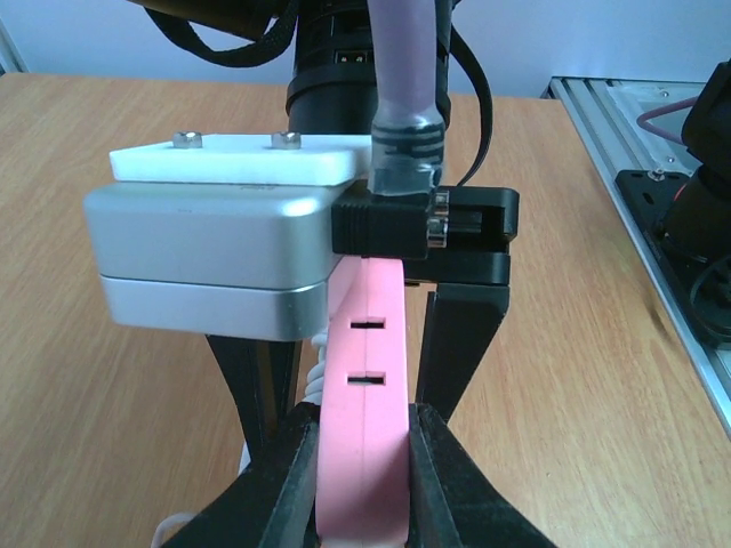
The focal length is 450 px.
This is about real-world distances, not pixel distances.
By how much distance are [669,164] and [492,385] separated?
339 mm

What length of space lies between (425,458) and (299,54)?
13.6 cm

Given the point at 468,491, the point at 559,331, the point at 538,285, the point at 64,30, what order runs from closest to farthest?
the point at 468,491 → the point at 559,331 → the point at 538,285 → the point at 64,30

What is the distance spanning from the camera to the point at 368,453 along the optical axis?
0.258ft

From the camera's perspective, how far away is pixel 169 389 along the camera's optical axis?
282 mm

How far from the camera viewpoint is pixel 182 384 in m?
0.286

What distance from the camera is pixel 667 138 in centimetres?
46.1

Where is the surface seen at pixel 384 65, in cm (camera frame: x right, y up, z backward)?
(0.4, 3.2, -7.0)

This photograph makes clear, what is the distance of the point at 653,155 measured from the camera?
0.468m

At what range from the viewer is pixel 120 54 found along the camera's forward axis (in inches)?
22.51

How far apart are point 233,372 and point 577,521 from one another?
210mm

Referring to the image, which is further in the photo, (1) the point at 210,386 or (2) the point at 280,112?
(2) the point at 280,112

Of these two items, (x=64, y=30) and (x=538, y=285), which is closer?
(x=538, y=285)

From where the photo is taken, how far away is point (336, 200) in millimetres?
71

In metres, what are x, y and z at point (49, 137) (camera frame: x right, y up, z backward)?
(-0.330, 0.141, -0.468)

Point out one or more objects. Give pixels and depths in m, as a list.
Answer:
- pink plug (363, 377): 0.088 m

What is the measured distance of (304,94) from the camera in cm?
14.7

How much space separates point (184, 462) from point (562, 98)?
564 mm
